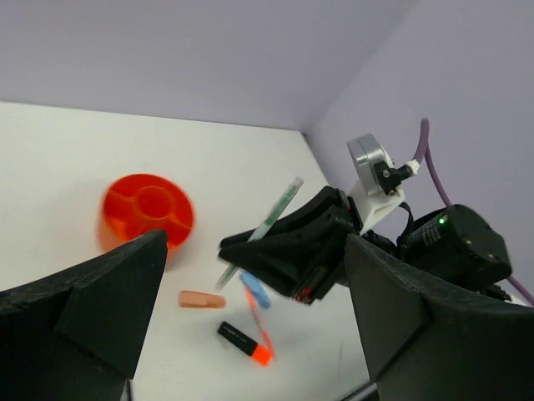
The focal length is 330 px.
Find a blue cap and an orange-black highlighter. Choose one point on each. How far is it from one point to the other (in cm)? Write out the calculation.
Blue cap: pixel (262, 298), depth ≈ 64.0 cm
Orange-black highlighter: pixel (254, 350), depth ≈ 57.1 cm
Offset across the image ≈ 7.2 cm
Depth offset = 64.0 − 57.1 = 6.9 cm
Distance = √(offset across the image² + depth offset²) = √(7.2² + 6.9²) = 10.0 cm
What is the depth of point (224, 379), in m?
0.532
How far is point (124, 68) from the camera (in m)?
0.643
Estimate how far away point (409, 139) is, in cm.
81.6
